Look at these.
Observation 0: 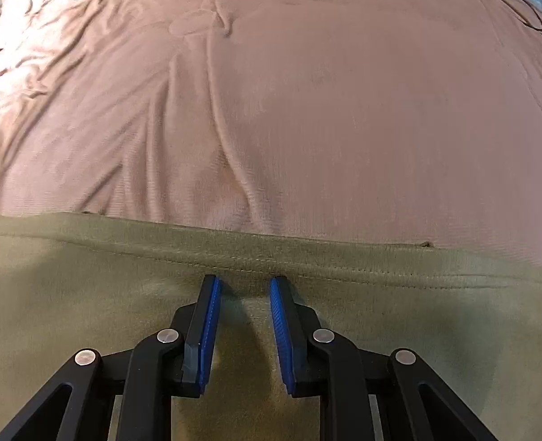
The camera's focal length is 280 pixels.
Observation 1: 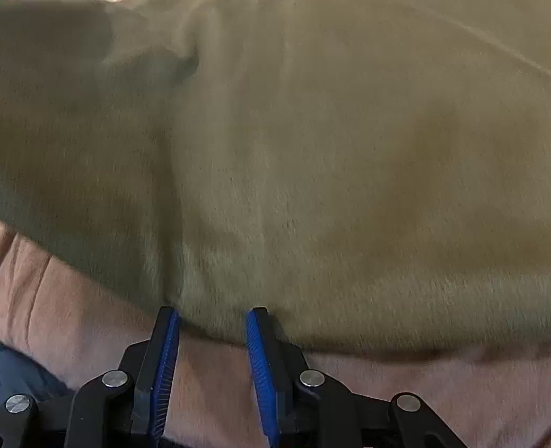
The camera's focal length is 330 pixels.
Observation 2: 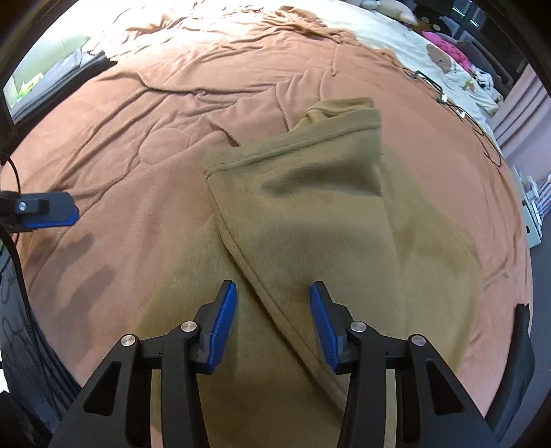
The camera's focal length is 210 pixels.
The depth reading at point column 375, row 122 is 18.1 cm.
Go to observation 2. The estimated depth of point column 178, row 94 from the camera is 26.7 cm.
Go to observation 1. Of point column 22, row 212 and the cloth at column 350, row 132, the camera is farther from the cloth at column 350, row 132.
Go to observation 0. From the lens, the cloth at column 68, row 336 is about 12.7 cm away.
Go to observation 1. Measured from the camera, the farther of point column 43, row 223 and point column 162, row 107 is point column 162, row 107.
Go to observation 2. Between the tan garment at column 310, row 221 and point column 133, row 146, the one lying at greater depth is point column 133, row 146.
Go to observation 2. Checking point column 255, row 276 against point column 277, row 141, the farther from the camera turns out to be point column 277, row 141.
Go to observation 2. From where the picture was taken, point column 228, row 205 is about 14.3 cm away.
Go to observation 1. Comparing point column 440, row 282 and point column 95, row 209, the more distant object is point column 95, row 209.
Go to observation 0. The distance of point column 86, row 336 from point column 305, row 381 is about 12.6 cm.
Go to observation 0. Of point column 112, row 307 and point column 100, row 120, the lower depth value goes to point column 112, row 307.
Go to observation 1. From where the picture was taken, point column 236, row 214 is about 13.7 cm away.
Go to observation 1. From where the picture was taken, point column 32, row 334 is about 17.2 cm away.
